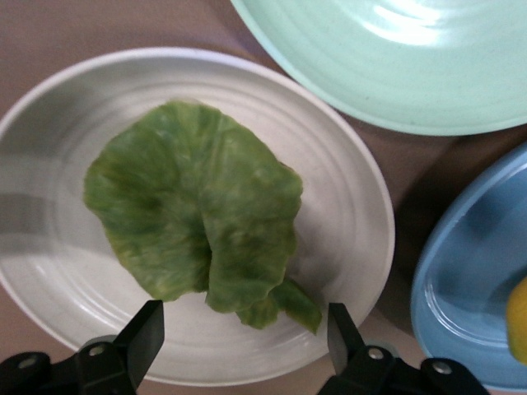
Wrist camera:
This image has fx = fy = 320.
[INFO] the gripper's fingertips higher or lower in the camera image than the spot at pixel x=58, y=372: Higher.
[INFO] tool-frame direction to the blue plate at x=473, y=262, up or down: Up.
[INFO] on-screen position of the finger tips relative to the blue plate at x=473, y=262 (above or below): Below.
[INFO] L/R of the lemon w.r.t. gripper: Right.
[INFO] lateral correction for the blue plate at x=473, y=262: Right.
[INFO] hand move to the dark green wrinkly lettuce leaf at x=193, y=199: Left by 2.3 centimeters; up by 6.4 centimeters; back by 1.2 centimeters.
